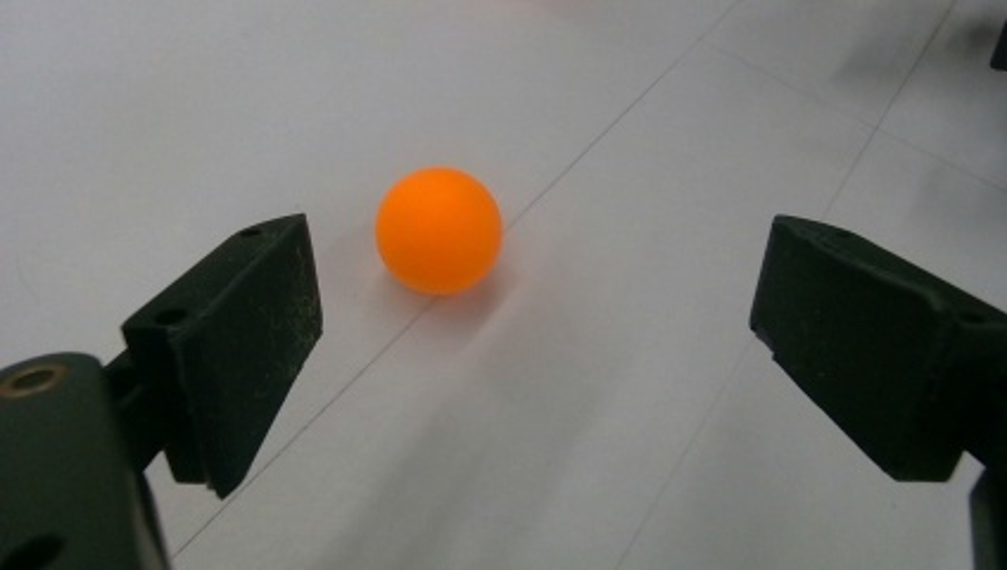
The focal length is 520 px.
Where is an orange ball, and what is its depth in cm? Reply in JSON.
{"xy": [438, 229], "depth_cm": 14.8}
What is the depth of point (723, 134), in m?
0.227
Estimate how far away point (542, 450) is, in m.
0.153
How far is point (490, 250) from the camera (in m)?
0.157
